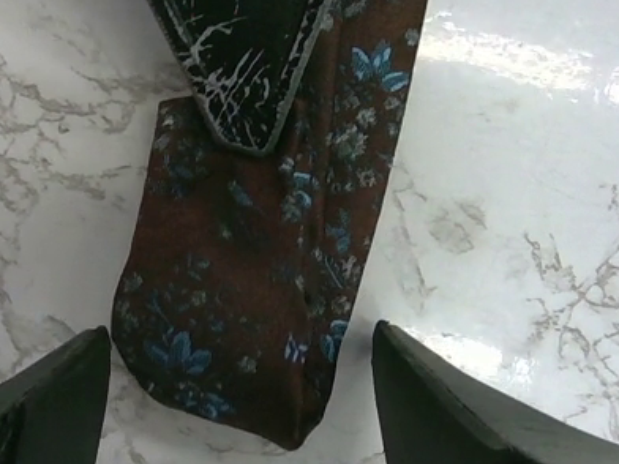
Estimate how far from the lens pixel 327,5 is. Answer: 0.113 meters or so.
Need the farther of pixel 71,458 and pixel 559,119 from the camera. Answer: The farther one is pixel 559,119.
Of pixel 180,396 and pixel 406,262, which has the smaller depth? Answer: Looks like pixel 180,396.
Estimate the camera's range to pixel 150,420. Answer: Looks like 0.152 meters.
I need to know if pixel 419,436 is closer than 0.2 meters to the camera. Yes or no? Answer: Yes
